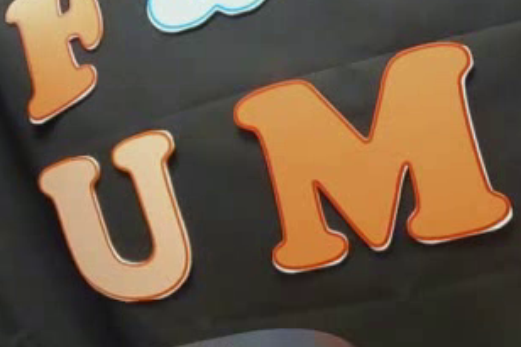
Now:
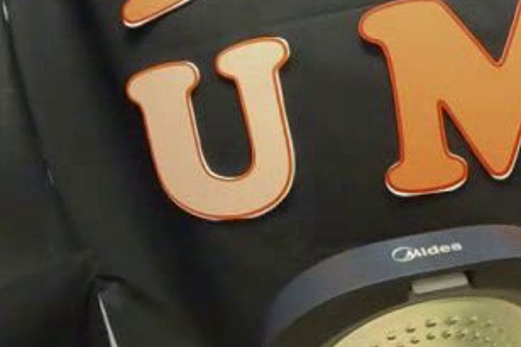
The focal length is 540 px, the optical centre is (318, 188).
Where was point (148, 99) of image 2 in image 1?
[57, 191]
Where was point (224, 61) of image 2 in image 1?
[118, 155]
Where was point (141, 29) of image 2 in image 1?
[45, 126]
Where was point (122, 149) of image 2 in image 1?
[42, 237]
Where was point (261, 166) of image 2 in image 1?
[161, 251]
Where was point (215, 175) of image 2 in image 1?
[123, 260]
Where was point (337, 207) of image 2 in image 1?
[234, 285]
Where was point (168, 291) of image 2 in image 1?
out of view
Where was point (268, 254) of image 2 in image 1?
[180, 330]
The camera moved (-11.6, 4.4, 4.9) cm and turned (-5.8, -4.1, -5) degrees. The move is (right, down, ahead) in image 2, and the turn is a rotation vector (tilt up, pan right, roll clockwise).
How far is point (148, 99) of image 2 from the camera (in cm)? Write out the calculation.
In image 1: (57, 191)
Lens distortion: too large to triangulate
Estimated depth ≈ 92.4 cm
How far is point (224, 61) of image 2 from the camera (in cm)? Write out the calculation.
In image 1: (118, 155)
Lens distortion: too large to triangulate
Estimated depth ≈ 85.2 cm
